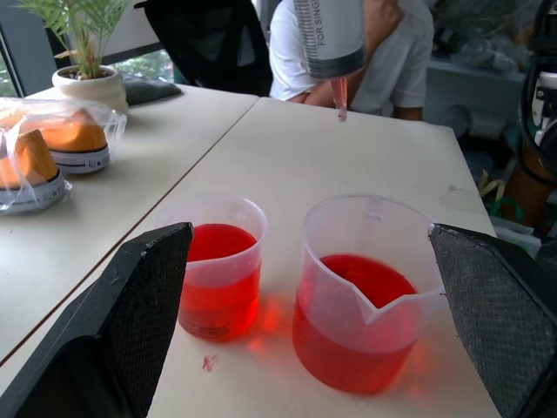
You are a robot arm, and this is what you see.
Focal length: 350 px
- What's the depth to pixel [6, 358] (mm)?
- about 225 mm
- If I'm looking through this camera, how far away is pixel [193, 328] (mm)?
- about 242 mm
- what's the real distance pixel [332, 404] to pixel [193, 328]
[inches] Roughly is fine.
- about 4 in
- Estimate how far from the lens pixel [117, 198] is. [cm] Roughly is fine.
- about 39 cm
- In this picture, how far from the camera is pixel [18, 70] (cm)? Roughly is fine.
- about 100 cm
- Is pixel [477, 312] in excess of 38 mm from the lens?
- yes
